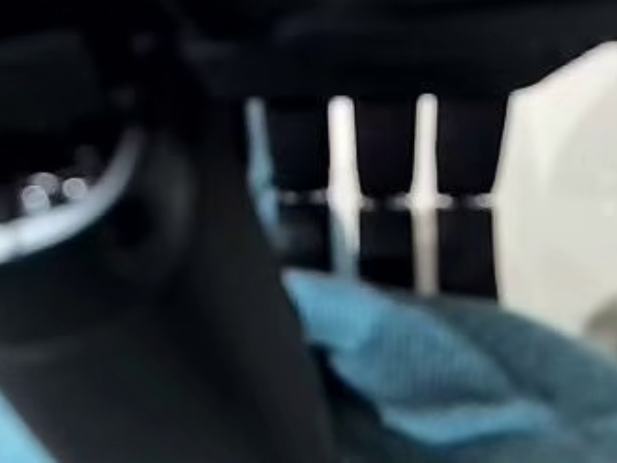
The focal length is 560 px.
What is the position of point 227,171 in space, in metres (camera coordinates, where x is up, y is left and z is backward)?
(0.007, 0.010, -0.071)

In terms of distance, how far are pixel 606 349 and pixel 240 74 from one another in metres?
0.209

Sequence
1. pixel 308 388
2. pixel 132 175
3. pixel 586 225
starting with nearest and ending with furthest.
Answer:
1. pixel 132 175
2. pixel 308 388
3. pixel 586 225

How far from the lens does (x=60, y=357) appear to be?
6.4 centimetres

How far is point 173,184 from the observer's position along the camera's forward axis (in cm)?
6.3

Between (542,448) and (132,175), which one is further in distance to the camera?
(542,448)

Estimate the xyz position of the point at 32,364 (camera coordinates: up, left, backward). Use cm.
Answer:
(-1.4, 2.9, -6.5)

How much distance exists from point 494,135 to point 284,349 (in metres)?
0.078

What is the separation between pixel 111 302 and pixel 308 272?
85mm

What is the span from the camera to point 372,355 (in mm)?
120

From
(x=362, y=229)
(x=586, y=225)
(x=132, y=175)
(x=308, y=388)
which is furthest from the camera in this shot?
(x=586, y=225)

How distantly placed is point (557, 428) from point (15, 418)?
0.324 feet

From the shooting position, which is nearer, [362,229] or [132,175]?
[132,175]

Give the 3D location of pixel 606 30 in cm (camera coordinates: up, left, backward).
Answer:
(2.2, -3.3, -5.8)

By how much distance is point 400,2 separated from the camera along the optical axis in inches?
2.18

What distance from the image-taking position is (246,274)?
0.246ft

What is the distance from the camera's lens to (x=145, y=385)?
0.229 feet

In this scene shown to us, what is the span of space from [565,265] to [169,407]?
212 mm

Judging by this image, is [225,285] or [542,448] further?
[542,448]

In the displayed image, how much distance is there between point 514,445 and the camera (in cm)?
11.4

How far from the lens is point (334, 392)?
11.7cm

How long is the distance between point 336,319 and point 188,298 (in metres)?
0.063

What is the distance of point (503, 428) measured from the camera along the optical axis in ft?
0.375
